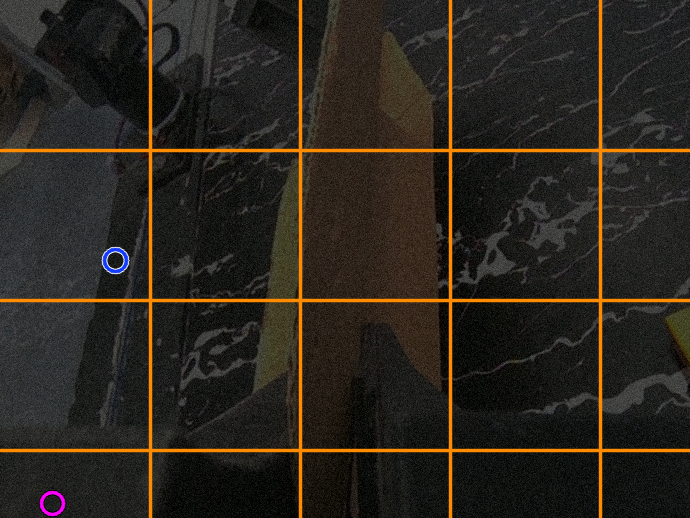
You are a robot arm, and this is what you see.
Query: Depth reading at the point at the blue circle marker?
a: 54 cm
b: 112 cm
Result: a
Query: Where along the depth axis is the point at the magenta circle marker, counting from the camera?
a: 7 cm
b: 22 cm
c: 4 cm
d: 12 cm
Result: c
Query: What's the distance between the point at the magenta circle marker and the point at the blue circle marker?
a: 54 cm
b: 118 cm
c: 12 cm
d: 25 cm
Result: a
